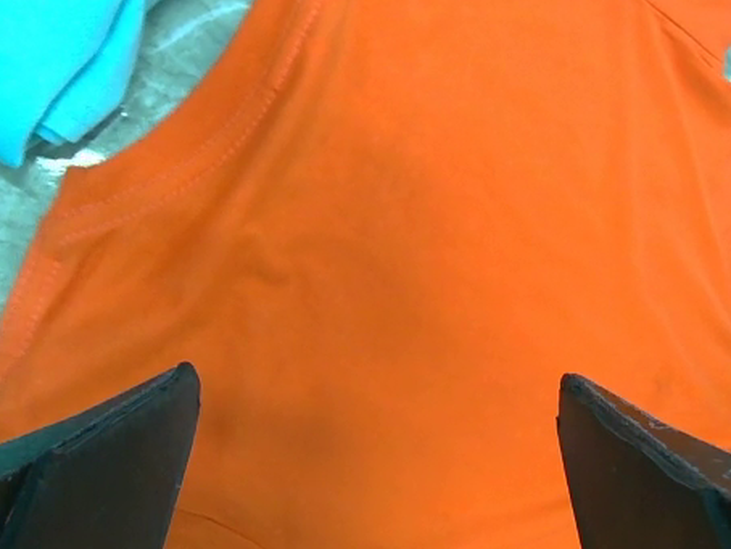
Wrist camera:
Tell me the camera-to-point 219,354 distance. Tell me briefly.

From where the picture was taken, point 219,354 is about 26.7 centimetres away.

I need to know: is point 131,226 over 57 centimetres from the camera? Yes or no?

no

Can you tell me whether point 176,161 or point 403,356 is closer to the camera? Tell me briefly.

Comparing point 176,161 with point 403,356, the nearer to the camera is point 176,161.

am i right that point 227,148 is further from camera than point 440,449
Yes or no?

no

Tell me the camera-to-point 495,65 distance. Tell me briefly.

The camera is separated from point 495,65 by 32.6 centimetres.

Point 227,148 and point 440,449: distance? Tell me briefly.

As the crow flies, point 227,148 to point 440,449 is 17.7 centimetres.

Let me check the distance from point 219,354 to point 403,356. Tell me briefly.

The distance of point 219,354 from point 403,356 is about 8.9 centimetres.

